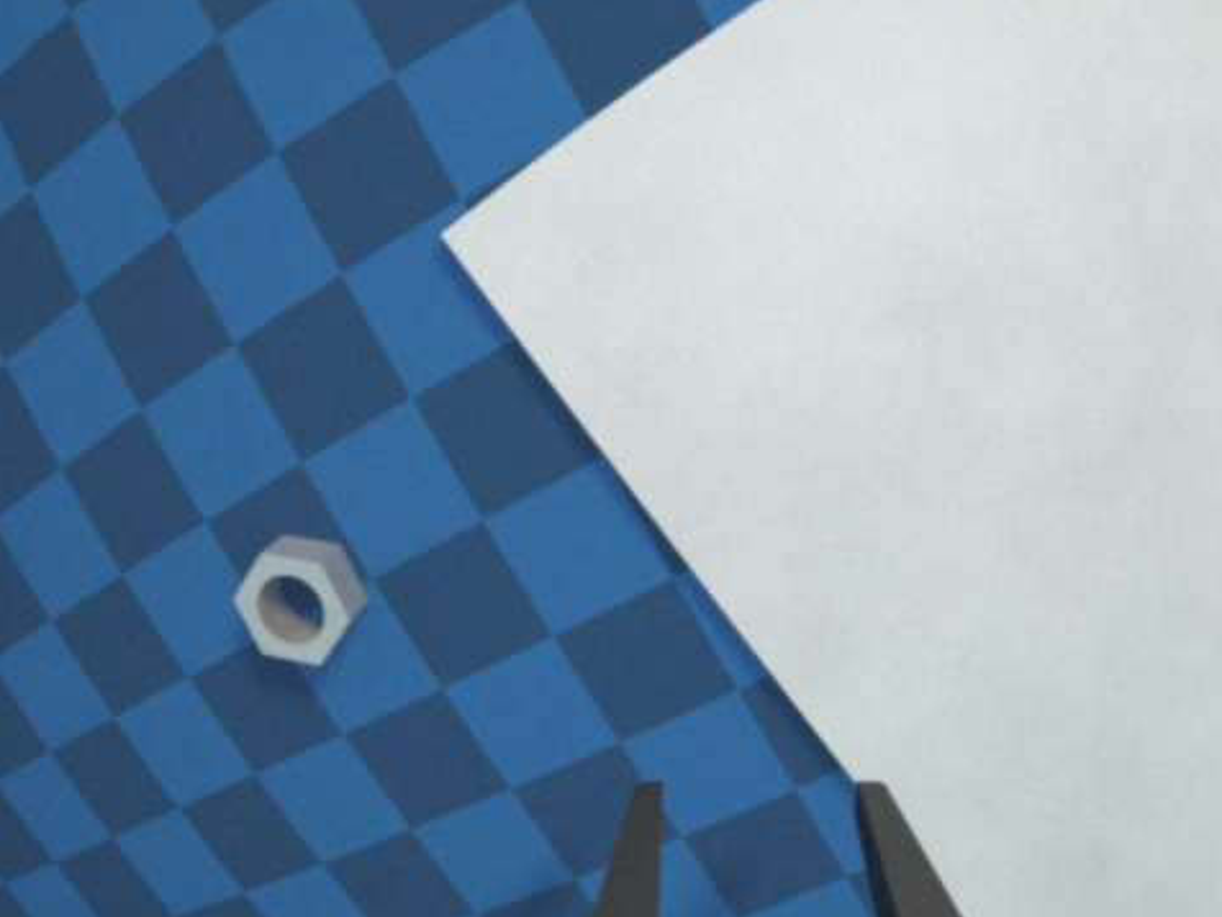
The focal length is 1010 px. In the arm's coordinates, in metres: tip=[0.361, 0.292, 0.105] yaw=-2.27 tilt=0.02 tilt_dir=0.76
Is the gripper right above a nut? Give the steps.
Nut: at (281, 620)
Spot straight below the gripper: (753, 706)
Gap right in the image ≈ -0.071 m
Gap up in the image ≈ 0.012 m
Image right, in the arm's axes = (cos(yaw), sin(yaw)) = (cos(-2.27), sin(-2.27)) = (-0.644, -0.765)
Image up, in the arm's axes = (-sin(yaw), cos(yaw)) = (0.765, -0.644)
Move = gap right × image right + gap up × image up = -0.071 × (-0.644, -0.765) + 0.012 × (0.765, -0.644) = (0.055, 0.047) m
New position = tip + move = (0.361, 0.292) + (0.055, 0.047) = (0.416, 0.339) m
Length of the move = √(0.055² + 0.047²) = 0.072 m
Lined up (within 0.02 m)? 0.072 ≥ 0.02, so no
